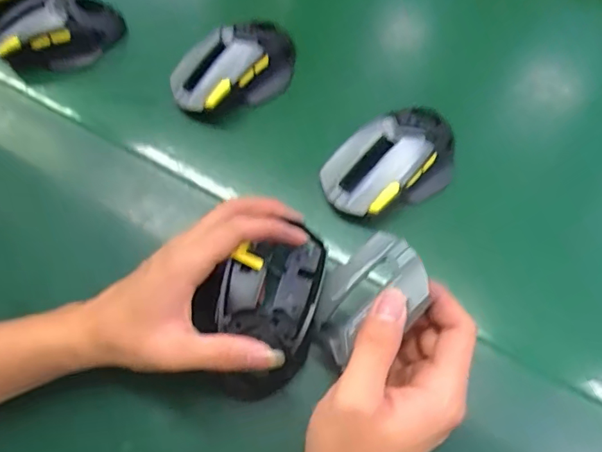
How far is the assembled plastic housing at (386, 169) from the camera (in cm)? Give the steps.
Opposite edges: (320, 183), (454, 141)
Physical size ≈ 10.8 cm
Apparent size = √((454 - 320)² + (183 - 141)²) = 140 px
Focal length ≈ 500 px
Depth = focal length × physical size / apparent size = 500 × 10.8 / 140 = 38.6 cm
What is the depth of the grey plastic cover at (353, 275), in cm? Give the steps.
Opposite edges: (319, 341), (419, 256)
Physical size ≈ 7.7 cm
Apparent size = √((419 - 319)² + (341 - 256)²) = 131 px
Depth = focal length × physical size / apparent size = 500 × 7.7 / 131 = 29.4 cm
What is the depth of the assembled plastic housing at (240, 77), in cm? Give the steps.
Opposite edges: (172, 94), (294, 45)
Physical size ≈ 11.5 cm
Apparent size = √((294 - 172)² + (94 - 45)²) = 131 px
Depth = focal length × physical size / apparent size = 500 × 11.5 / 131 = 43.9 cm
